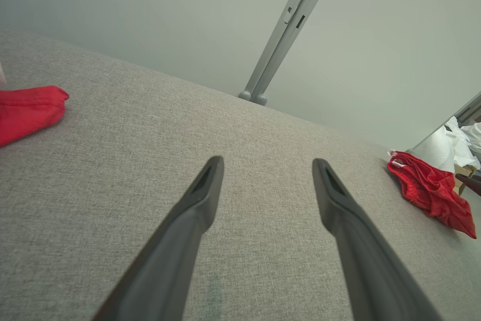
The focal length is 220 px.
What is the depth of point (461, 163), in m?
1.233
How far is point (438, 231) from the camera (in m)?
0.369
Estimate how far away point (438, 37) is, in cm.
65.8
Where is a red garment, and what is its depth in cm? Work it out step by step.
Position in the image: (428, 183)
Edges: (387, 166), (470, 210)
Size in the image = sqrt((470 - 387)^2 + (210 - 166)^2) = 94 px
True size ≈ 16.0 cm
Distance from the camera = focal length * true size / size in the image = 220 * 16.0 / 94 = 37.4 cm
